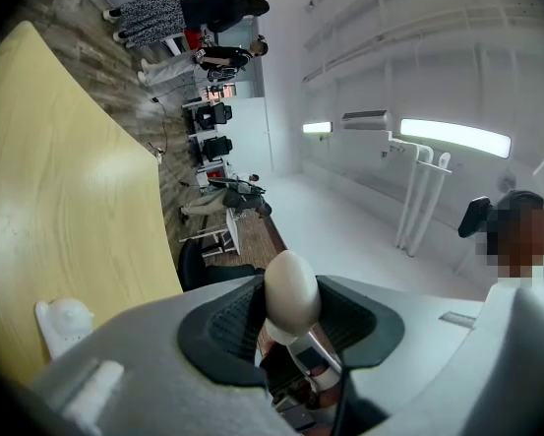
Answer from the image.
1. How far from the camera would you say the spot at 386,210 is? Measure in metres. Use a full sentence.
In camera coordinates, the spot at 386,210 has a depth of 2.05 meters.
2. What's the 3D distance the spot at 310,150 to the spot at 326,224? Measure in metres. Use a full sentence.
A straight line from the spot at 310,150 to the spot at 326,224 would be 2.79 meters long.
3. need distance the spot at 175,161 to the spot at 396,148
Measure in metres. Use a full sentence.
The straight-line distance between the spot at 175,161 and the spot at 396,148 is 3.42 meters.
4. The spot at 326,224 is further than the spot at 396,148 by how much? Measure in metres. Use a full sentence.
Measured from the camera, the spot at 326,224 sits behind the spot at 396,148 by 0.92 meters.
